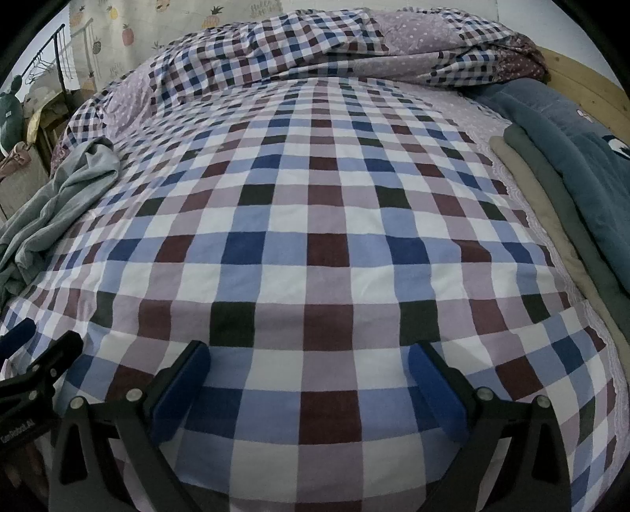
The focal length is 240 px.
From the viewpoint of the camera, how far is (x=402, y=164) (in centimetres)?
19.7

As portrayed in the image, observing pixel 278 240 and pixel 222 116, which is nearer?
pixel 278 240

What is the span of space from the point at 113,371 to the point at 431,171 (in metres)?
0.28

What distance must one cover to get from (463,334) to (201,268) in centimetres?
14.8

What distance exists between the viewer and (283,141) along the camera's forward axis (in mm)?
221

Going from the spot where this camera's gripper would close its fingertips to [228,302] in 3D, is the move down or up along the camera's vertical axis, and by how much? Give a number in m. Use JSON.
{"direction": "up", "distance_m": 0.022}

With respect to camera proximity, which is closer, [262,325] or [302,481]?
[302,481]

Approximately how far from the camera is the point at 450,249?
13.9 centimetres

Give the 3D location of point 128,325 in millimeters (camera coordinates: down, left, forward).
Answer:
(29, 103, 106)

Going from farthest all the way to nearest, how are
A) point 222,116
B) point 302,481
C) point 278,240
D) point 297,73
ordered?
1. point 297,73
2. point 222,116
3. point 278,240
4. point 302,481

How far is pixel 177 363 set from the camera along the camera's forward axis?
81 mm

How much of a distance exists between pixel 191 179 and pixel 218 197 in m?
0.05

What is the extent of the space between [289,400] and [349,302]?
56mm

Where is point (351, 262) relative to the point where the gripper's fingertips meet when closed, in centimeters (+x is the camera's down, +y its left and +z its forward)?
(-4.3, -2.1, 0.5)

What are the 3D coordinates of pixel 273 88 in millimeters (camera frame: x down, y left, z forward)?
(-404, 81, 411)

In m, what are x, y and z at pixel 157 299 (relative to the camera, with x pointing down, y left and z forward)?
(0.014, 0.086, 0.116)

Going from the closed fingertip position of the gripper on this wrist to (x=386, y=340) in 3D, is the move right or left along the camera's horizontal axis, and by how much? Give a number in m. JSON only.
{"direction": "right", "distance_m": 0.034}

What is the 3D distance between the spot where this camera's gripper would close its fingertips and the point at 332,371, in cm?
3.4

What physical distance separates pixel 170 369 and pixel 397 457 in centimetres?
9.2

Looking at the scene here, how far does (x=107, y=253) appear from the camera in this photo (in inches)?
5.56

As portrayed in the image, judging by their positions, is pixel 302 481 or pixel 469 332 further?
pixel 469 332

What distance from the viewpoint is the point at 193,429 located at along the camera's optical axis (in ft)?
0.25

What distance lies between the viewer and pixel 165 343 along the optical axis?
10.2cm

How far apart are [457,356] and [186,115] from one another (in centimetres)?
58.0

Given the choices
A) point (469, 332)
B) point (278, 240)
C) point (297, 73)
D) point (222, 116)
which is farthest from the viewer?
point (297, 73)

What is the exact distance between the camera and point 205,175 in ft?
0.63

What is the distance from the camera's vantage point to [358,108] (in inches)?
11.42
